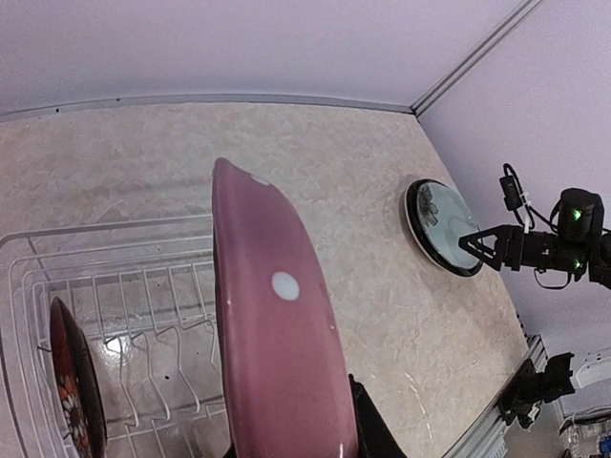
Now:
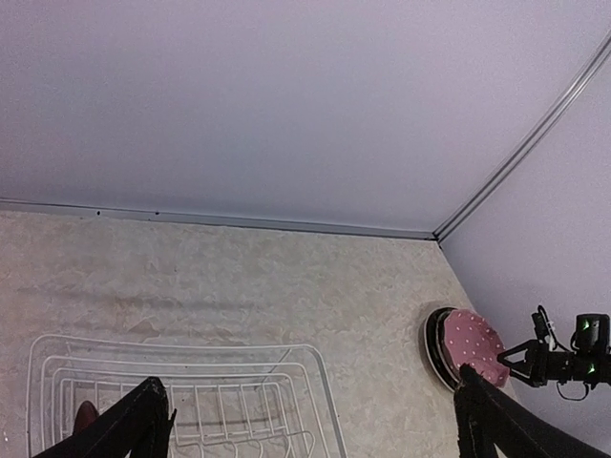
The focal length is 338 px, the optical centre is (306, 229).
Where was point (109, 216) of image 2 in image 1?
[68, 110]
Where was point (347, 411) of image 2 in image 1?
[330, 284]
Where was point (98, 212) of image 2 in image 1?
[57, 109]
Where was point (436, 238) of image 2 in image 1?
[414, 112]
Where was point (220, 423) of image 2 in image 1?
[198, 305]
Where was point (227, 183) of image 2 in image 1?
[189, 58]
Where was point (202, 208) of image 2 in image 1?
[165, 88]
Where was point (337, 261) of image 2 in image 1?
[310, 131]
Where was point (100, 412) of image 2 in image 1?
[75, 312]
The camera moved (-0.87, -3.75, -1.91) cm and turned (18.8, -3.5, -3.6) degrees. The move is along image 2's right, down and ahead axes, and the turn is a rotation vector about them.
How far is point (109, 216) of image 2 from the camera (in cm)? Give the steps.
Same point in image 1: (68, 110)
Lens distortion: too large to triangulate
Estimated depth ≈ 48.9 cm
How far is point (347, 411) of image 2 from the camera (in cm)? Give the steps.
Same point in image 1: (330, 284)
Lens distortion: too large to triangulate
Estimated depth ≈ 45.3 cm
